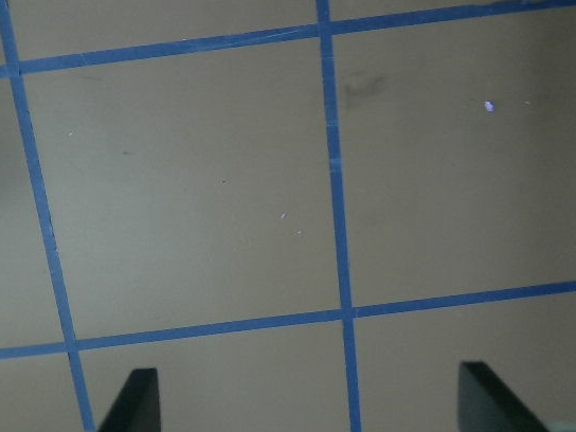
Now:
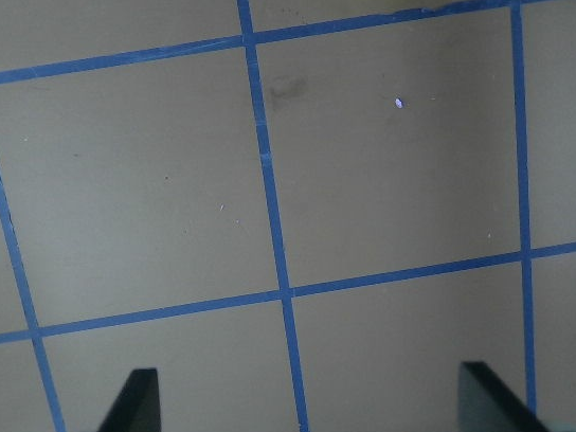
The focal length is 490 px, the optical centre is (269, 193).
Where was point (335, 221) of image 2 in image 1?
[408, 236]
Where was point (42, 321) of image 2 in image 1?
[80, 333]
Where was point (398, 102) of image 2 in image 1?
[488, 105]
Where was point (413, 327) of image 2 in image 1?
[487, 356]
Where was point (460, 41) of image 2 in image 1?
[562, 39]
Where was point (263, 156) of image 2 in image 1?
[332, 160]
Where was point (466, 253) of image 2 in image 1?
[552, 277]
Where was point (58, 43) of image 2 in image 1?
[112, 28]
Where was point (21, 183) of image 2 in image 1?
[64, 182]
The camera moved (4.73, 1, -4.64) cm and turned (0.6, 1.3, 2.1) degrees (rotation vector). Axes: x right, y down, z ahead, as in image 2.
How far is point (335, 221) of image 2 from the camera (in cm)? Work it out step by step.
Match in image 1: (408, 236)
Lens distortion: small
With the camera's turn undone = (408, 236) rotated by (-0.6, -1.3, -2.1) degrees = (398, 236)
Shift in x = 398 - 335 = 63 px
Pixels from centre = 398 - 269 = 129 px
Depth = (focal length * move right - pixels from centre * move ahead) / shift = (490 * 4.73 - 129 * (-4.64)) / 63 = (2317.7 - (-598.56)) / 63 = 2916.26 / 63 = 46.3 cm
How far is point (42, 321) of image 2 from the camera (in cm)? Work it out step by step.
Match in image 1: (80, 333)
Lens distortion: small
With the camera's turn undone = (80, 333) rotated by (-0.6, -1.3, -2.1) degrees = (72, 347)
Shift in x = 72 - 42 = 30 px
Pixels from centre = 72 - 269 = -197 px
Depth = (focal length * move right - pixels from centre * move ahead) / shift = (490 * 4.73 - (-197) * (-4.64)) / 30 = (2317.7 - 914.08) / 30 = 1403.62 / 30 = 46.8 cm
